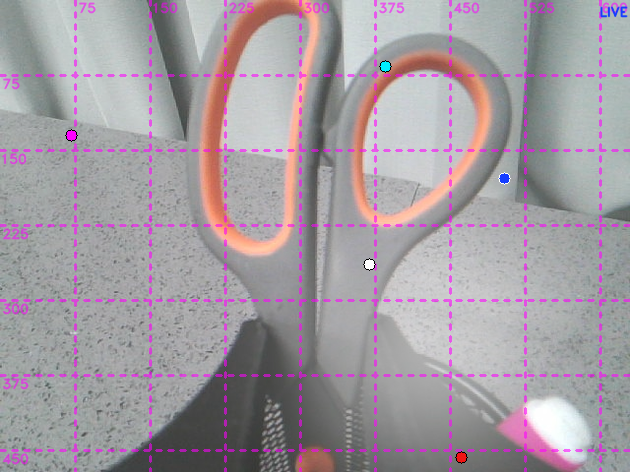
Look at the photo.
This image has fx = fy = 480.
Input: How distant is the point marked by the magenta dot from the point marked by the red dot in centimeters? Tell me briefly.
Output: My estimate is 47.6 cm.
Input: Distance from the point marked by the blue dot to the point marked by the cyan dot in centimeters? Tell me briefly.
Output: I get 28.5 cm.
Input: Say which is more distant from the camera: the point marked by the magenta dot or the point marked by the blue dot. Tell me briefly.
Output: That would be the point marked by the magenta dot.
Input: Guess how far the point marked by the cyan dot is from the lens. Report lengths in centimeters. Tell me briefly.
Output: It's roughly 11.3 cm from the lens.
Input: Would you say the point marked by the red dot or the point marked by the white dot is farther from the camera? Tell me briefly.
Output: The farther one is the point marked by the white dot.
